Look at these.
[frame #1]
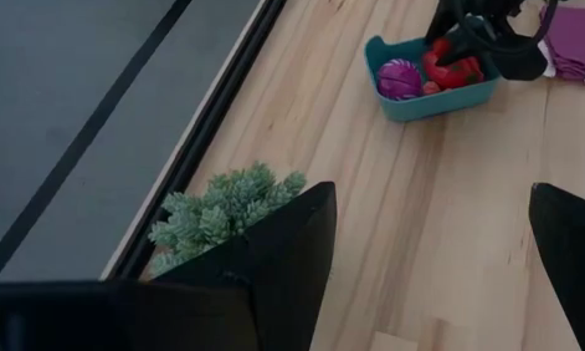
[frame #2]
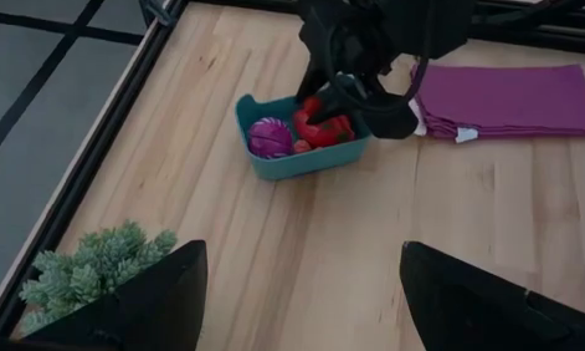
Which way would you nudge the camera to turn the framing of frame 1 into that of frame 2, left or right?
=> right
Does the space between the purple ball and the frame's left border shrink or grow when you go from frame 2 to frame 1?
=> grow
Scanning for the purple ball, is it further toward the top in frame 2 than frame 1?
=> no
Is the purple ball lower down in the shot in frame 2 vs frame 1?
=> yes
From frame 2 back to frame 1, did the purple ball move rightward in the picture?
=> yes
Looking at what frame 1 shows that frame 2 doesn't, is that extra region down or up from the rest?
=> down
